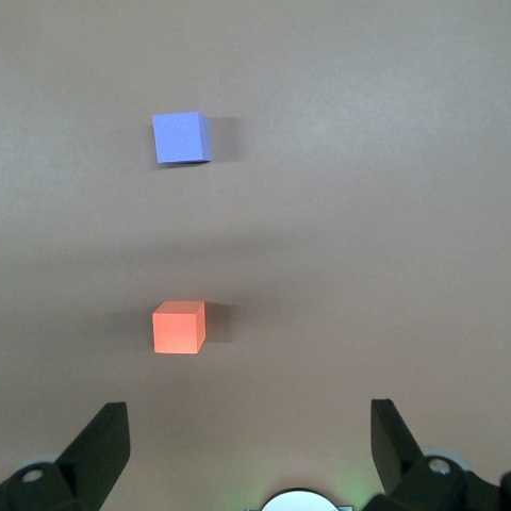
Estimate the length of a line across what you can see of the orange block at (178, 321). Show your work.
Real size ~ 7.6 cm
Edges: (178, 301), (178, 352)
Apparent size = 352 - 301 = 51 px
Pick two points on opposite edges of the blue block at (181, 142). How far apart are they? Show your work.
Real size ~ 6.1 cm
Edges: (180, 113), (183, 162)
Apparent size = sqrt((183 - 180)**2 + (162 - 113)**2) = 49 px
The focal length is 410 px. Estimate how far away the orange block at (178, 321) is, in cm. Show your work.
Depth = focal length * real size / apparent size = 410 * 7.6 / 51 = 61.1 cm
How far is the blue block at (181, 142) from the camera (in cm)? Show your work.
Depth = focal length * real size / apparent size = 410 * 6.1 / 49 = 51.0 cm
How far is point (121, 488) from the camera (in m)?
0.71
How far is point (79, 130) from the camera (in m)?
0.59
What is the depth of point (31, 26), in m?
0.56
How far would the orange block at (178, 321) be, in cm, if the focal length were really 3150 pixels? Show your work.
Depth = focal length * real size / apparent size = 3150 * 7.6 / 51 = 469.4 cm
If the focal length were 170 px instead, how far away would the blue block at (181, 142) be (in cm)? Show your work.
Depth = focal length * real size / apparent size = 170 * 6.1 / 49 = 21.2 cm
